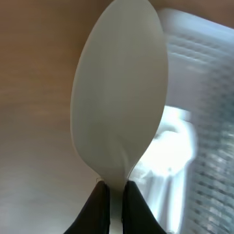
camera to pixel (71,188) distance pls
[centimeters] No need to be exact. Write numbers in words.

twenty-eight centimetres

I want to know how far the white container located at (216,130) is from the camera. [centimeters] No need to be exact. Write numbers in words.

thirty-three centimetres

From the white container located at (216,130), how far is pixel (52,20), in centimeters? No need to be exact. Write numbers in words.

twenty-nine centimetres

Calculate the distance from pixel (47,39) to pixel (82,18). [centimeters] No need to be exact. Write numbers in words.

six centimetres

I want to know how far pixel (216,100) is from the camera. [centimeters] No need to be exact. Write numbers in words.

thirty-two centimetres

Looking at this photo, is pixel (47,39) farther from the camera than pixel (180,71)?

no

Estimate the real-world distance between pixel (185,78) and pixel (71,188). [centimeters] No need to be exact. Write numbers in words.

twenty-three centimetres

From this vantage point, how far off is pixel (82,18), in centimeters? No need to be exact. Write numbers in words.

twenty-nine centimetres

